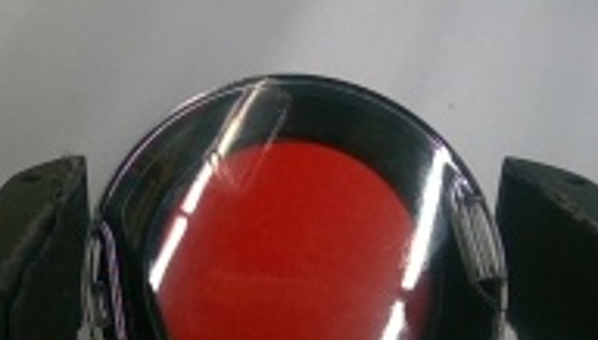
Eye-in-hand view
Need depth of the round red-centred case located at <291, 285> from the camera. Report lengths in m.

~0.086 m

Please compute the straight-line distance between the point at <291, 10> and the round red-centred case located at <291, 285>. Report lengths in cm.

~15.7 cm

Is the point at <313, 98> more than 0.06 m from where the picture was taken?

Yes

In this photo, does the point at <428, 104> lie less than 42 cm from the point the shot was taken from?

Yes

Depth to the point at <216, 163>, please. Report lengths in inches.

~3.5 in

